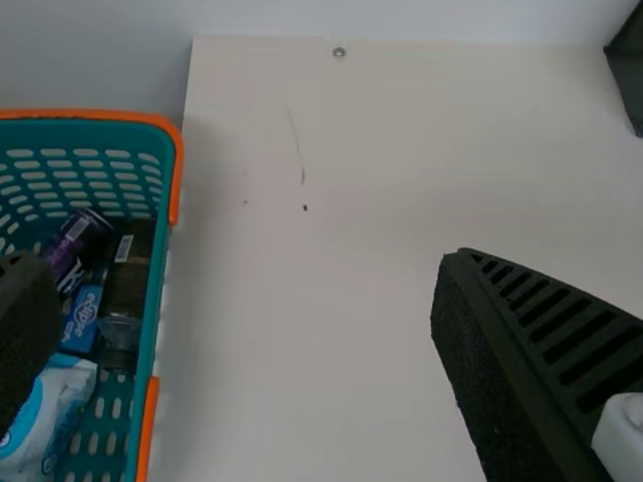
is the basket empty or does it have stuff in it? It has several items in it.
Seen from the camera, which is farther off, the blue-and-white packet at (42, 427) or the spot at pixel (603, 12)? The spot at pixel (603, 12).
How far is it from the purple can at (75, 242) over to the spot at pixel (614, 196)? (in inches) ~22.4 inches.
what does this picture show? A wrist camera view of a mostly bare white surface with a teal and orange basket of packaged goods on the left and black gripper fingers at the sides.
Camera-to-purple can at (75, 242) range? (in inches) ~22.0 inches.
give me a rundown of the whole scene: A teal plastic basket with an orange rim sits on the left, holding a purple can, a dark bottle, a small blue box and a white-and-blue soft packet. The rest of the view is mostly a bare white surface with a few dark marks and a small metal screw or fitting near its far edge. Black gripper fingers come in from the left and right sides.
